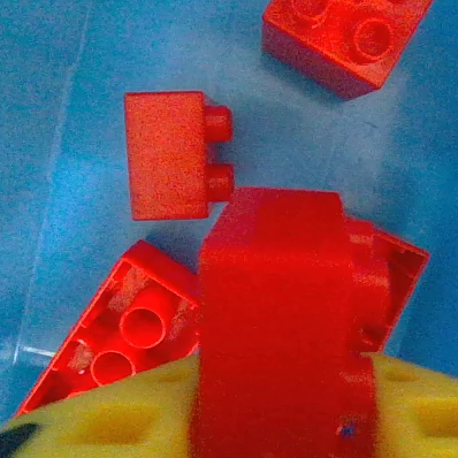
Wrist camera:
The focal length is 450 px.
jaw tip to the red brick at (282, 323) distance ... 3 cm
